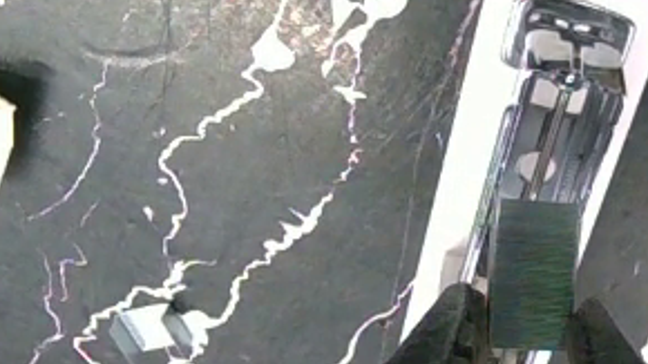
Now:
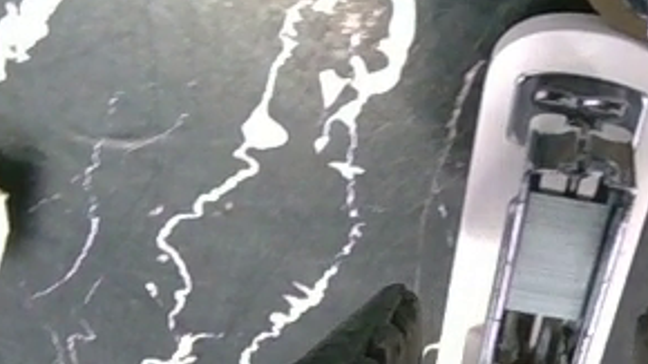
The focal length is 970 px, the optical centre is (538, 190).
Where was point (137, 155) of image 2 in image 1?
[145, 73]
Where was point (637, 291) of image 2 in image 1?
[615, 224]
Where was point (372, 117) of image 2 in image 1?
[378, 41]
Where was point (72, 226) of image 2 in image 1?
[74, 145]
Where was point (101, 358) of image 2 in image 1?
[91, 284]
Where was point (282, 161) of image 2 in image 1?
[288, 84]
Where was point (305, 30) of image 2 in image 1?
out of view
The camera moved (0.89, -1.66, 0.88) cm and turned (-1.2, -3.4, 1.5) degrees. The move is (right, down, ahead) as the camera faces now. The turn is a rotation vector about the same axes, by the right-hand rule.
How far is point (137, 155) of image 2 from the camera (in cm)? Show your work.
Match in image 1: (145, 73)
Lens distortion: small
Corrected for the turn = (145, 73) rotated by (1.2, 3.4, -1.5) degrees = (206, 65)
Parallax in y = 65 - 155 = -90 px
Pixels from centre = 65 - 190 = -125 px
Depth = (focal length × move down - pixels from centre × move ahead) / parallax = (970 × (-1.66) - (-125) × 0.88) / (-90) = (-1610.2 - (-110)) / (-90) = -1500.2 / (-90) = 16.7 cm
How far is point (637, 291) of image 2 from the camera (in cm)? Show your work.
Match in image 1: (615, 224)
Lens distortion: small
Corrected for the turn = (615, 224) rotated by (1.2, 3.4, -1.5) degrees = (674, 201)
Parallax in y = 201 - 291 = -90 px
Pixels from centre = 201 - 190 = 11 px
Depth = (focal length × move down - pixels from centre × move ahead) / parallax = (970 × (-1.66) - 11 × 0.88) / (-90) = (-1610.2 - 9.68) / (-90) = -1619.88 / (-90) = 18.0 cm
